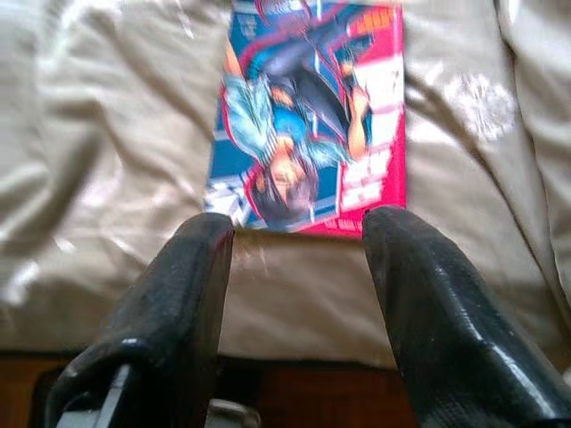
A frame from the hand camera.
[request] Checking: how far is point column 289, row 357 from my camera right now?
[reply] 27.1 cm
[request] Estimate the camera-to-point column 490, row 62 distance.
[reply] 27.7 cm
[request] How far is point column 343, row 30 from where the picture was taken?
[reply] 28.7 cm
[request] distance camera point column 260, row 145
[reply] 26.5 cm
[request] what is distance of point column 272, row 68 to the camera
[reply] 27.9 cm
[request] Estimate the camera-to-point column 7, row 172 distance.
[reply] 25.7 cm
